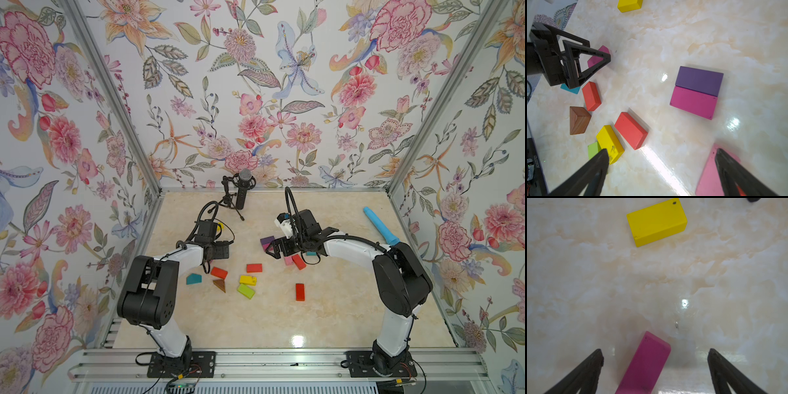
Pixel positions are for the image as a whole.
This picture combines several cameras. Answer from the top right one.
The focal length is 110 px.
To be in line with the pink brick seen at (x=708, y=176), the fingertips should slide 55 mm to the right.
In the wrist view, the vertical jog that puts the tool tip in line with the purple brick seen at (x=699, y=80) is 35 mm up.
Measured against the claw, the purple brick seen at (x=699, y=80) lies right.
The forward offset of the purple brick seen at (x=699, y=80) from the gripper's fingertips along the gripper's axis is 81 mm.
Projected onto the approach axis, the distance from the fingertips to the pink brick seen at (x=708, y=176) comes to 13 mm.
